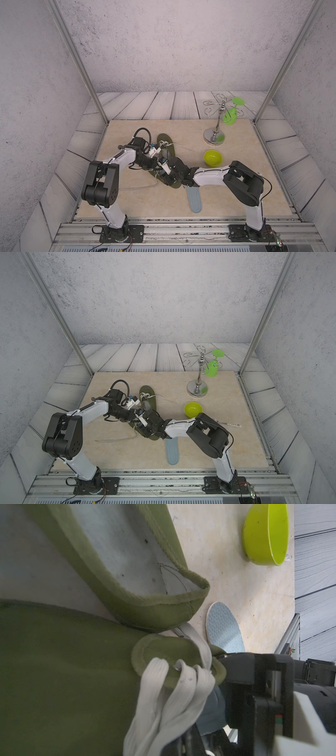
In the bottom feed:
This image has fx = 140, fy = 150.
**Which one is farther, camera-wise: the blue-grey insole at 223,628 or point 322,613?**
Point 322,613, by depth.

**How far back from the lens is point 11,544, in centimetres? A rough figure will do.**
Maybe 9 centimetres.

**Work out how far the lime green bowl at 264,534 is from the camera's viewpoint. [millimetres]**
Depth: 209 millimetres.

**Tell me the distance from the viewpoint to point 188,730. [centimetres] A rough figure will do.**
Roughly 7 centimetres.

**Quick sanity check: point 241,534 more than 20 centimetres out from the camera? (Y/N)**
Y

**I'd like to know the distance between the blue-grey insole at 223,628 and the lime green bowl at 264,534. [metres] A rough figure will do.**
Around 0.15 metres.

